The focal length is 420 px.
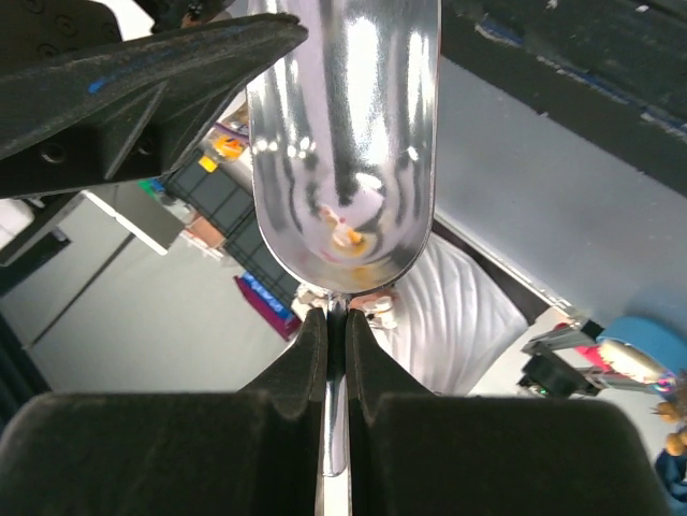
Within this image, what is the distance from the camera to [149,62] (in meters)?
0.10

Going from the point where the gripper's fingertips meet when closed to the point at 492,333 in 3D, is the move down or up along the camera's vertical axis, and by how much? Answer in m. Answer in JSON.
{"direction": "down", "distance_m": 0.143}

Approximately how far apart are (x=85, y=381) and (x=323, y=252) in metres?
3.37

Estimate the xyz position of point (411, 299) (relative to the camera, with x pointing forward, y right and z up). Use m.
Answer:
(0.963, 0.154, -0.083)

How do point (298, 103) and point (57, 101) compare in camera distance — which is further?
point (298, 103)

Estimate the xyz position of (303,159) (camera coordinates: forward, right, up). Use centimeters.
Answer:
(12.1, -1.2, 2.9)

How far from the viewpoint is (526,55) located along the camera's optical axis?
30.1 cm

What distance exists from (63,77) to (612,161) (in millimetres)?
362

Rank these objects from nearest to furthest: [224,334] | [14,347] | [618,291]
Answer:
1. [618,291]
2. [224,334]
3. [14,347]

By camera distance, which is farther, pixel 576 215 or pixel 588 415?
pixel 576 215

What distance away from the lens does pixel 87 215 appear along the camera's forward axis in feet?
10.17

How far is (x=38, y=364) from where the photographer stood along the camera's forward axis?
2967 mm

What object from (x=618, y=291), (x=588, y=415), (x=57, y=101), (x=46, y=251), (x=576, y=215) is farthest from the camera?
(x=46, y=251)

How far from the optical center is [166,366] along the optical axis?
109.07 inches

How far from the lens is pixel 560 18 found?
0.26 m

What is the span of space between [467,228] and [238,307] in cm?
222.2

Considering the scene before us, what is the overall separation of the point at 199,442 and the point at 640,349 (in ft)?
1.88

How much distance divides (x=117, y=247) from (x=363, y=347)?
3338 millimetres

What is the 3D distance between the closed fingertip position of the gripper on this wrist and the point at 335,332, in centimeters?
2.3

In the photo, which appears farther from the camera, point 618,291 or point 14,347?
point 14,347

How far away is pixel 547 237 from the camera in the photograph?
521 mm

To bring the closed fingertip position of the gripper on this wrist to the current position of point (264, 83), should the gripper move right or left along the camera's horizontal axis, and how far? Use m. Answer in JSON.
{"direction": "left", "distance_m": 0.021}

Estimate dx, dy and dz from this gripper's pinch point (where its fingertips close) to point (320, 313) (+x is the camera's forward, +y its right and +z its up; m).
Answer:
(-0.014, -0.006, 0.003)

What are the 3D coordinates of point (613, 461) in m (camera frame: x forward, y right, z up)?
(0.031, 0.020, -0.015)

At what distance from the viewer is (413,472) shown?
0.03m

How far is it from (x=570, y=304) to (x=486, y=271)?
1.082 feet

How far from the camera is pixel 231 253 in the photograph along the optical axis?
2.48 metres
